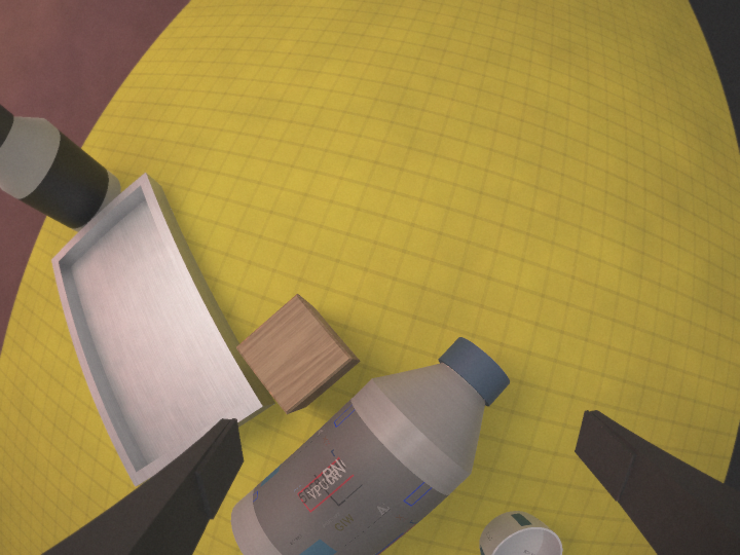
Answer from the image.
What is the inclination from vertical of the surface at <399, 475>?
84°
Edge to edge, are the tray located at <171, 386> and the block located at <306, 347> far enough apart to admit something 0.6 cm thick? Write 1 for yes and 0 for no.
1
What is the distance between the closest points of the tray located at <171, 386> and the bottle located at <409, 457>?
2.7 cm
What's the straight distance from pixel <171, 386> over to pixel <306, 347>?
9.4 cm
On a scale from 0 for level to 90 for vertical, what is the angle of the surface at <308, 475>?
40°
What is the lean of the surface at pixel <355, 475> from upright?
75°
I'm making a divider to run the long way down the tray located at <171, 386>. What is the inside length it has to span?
14.8 cm
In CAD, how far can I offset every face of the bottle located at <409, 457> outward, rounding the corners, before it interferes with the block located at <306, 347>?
1.1 cm
